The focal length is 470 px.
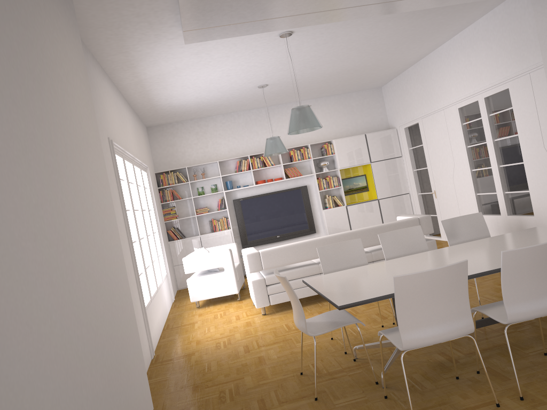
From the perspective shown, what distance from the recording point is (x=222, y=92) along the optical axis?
8.35 meters

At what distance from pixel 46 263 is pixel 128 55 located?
4.09 m

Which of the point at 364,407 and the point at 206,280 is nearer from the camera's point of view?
the point at 364,407

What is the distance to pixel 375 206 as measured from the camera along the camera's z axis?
10408 millimetres

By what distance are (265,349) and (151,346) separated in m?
1.38

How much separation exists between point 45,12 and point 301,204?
7843 mm

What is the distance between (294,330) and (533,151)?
13.3 feet

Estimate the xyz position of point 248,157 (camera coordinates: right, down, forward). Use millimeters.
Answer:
(-549, -808, 10243)

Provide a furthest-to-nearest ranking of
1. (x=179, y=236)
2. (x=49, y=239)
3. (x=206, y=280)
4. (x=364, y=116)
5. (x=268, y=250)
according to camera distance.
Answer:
(x=364, y=116), (x=179, y=236), (x=206, y=280), (x=268, y=250), (x=49, y=239)

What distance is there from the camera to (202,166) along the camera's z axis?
10212 mm

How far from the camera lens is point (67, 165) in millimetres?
2768

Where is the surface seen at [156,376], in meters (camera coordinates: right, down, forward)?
(-1.15, 1.79, 4.67)

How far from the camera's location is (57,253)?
2.29 meters

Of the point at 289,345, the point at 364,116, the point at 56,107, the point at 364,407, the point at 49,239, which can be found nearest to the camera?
the point at 49,239

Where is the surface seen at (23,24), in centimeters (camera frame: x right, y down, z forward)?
(-130, -89, 247)

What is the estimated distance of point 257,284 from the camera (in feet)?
20.3

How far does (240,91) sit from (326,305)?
14.1 ft

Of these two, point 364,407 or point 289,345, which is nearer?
point 364,407

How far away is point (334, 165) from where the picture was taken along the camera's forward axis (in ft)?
34.8

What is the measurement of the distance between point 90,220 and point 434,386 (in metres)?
2.59

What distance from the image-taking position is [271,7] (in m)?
4.58

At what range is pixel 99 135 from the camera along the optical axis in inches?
152

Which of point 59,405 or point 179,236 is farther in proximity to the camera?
point 179,236
